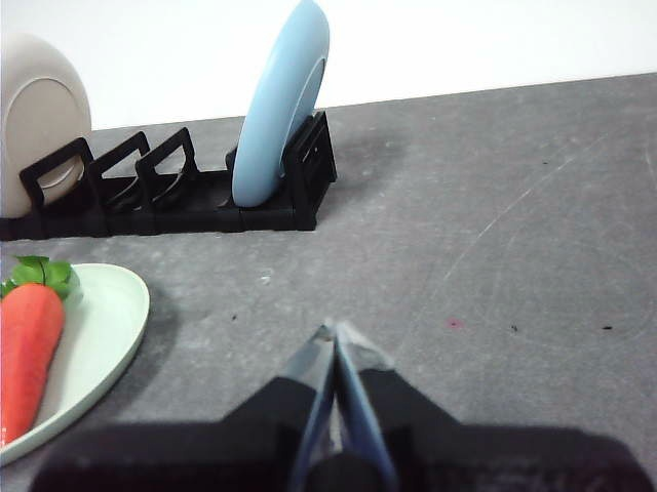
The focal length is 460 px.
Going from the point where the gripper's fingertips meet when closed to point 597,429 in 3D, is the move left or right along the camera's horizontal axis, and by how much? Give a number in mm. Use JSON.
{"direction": "right", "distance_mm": 126}

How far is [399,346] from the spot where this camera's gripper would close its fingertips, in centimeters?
16.8

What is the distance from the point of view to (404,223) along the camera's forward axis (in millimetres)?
418

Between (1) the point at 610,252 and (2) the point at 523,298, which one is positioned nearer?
(2) the point at 523,298

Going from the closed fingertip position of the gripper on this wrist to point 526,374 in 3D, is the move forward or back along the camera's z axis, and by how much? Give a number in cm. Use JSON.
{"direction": "forward", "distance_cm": 12.4}

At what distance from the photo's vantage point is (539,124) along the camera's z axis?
56.3 cm

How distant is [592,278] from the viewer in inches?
12.37

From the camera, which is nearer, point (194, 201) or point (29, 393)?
point (29, 393)

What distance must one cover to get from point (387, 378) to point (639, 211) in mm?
364

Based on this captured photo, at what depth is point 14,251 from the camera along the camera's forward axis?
1.634 feet

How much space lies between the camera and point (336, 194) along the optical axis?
1.622 ft

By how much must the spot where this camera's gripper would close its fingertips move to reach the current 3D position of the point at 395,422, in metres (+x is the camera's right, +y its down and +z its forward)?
(0.010, 0.005, -0.055)

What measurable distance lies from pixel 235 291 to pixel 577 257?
0.850 ft

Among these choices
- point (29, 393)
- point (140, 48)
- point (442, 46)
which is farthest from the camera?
point (140, 48)

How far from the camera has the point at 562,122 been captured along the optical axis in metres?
0.554

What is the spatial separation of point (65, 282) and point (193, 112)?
1.754 feet

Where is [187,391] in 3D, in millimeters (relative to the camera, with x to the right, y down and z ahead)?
(-93, 92, 291)

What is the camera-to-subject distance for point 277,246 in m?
0.421

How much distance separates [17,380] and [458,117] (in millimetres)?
563

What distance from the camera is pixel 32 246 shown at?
50.1 centimetres

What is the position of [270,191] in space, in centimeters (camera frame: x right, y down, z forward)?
(-6.1, -5.0, 42.7)

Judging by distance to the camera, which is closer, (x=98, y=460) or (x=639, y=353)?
(x=98, y=460)

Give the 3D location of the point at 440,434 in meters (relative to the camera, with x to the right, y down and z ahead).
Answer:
(0.013, 0.023, 0.057)

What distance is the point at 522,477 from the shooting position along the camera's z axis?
0.176 ft

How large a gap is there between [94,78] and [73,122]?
0.364 meters

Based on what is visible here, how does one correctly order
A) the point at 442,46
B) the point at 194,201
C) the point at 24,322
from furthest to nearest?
the point at 442,46 → the point at 194,201 → the point at 24,322

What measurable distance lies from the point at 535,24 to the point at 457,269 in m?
0.497
